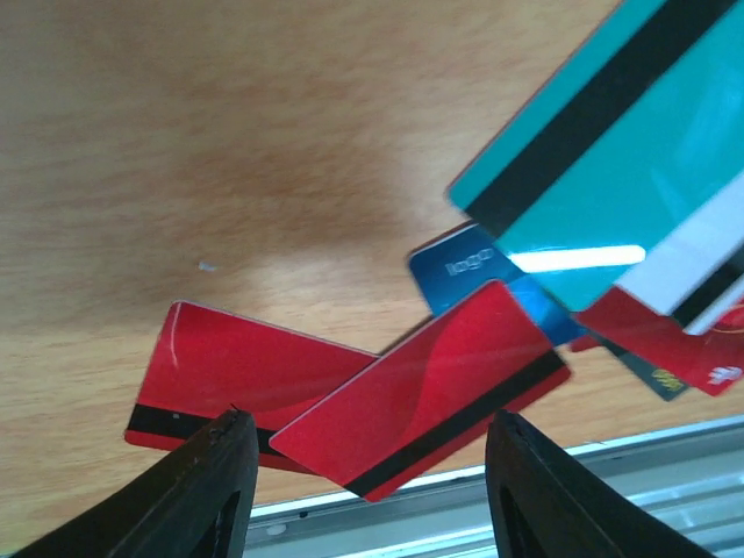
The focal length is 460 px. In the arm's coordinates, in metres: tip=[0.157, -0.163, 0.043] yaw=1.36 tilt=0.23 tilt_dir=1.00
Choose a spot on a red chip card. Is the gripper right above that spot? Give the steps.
Red chip card: at (709, 359)
Going straight down, the gripper lands at: (345, 338)
Gap right in the picture ~ 0.123 m
Gap up in the picture ~ -0.025 m
Picture right, in the arm's axes = (cos(yaw), sin(yaw)) = (cos(1.36), sin(1.36)) = (0.209, 0.978)
Picture up, in the arm's axes = (-sin(yaw), cos(yaw)) = (-0.978, 0.209)
Move = gap right * picture right + gap up * picture up = 0.123 * (0.209, 0.978) + (-0.025) * (-0.978, 0.209) = (0.050, 0.115) m
Target = tip + move = (0.157, -0.163) + (0.050, 0.115) = (0.207, -0.048) m
Distance to move = sqrt(0.050**2 + 0.115**2) = 0.125 m
Lined up (within 0.02 m)? 0.125 >= 0.02, so no
